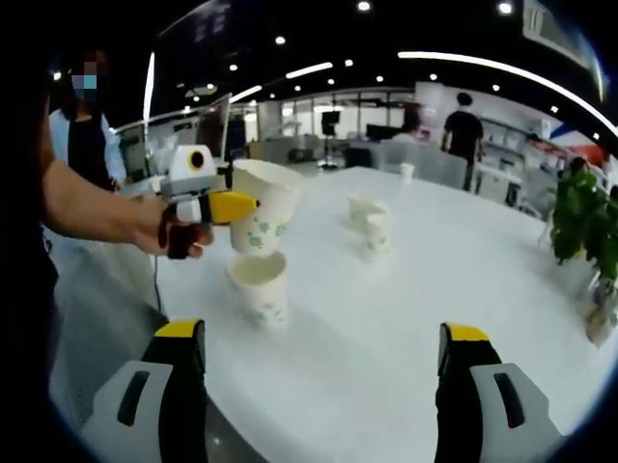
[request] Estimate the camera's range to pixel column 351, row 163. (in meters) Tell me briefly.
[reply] Looking through the camera, pixel column 351, row 163 is about 4.561 meters away.
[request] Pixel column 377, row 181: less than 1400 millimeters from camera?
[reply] Yes.
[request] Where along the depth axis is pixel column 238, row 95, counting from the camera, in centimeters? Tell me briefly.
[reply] In camera coordinates, pixel column 238, row 95 has a depth of 485.0 centimeters.
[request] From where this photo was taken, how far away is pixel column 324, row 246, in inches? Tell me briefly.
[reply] The z-distance from the camera to pixel column 324, row 246 is 17.3 inches.
